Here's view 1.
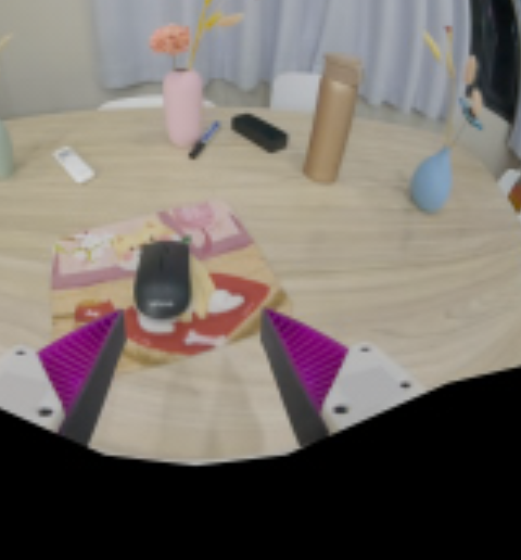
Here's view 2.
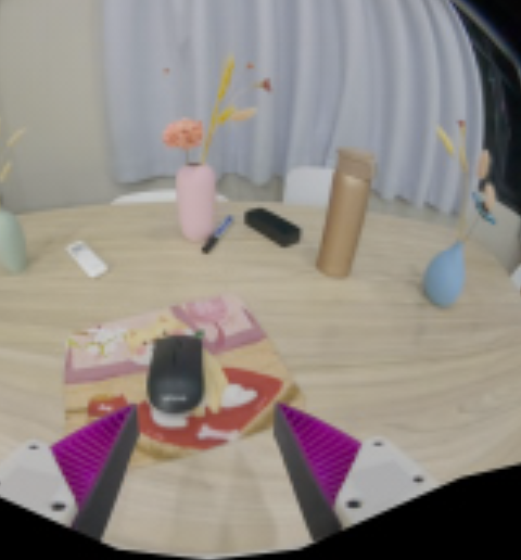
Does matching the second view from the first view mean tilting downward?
no

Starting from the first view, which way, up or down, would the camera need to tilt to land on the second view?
up

